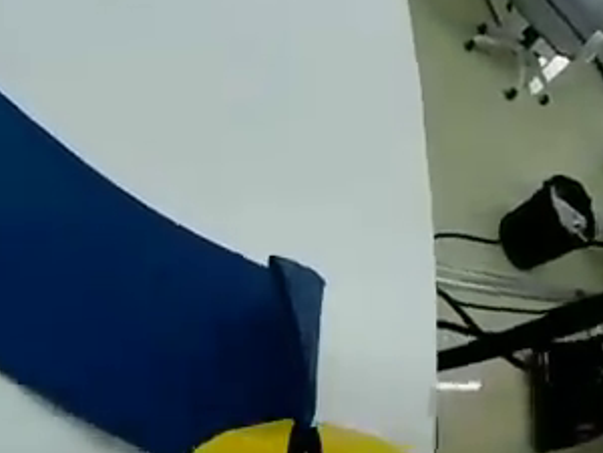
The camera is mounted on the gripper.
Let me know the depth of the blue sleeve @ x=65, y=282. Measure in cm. 18.4 centimetres
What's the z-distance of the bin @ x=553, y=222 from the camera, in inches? 47.4 inches
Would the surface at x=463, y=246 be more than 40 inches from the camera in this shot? Yep
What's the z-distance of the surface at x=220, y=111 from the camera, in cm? 26.0 centimetres
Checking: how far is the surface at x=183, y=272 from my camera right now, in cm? 20.9 centimetres
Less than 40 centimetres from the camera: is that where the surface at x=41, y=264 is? Yep
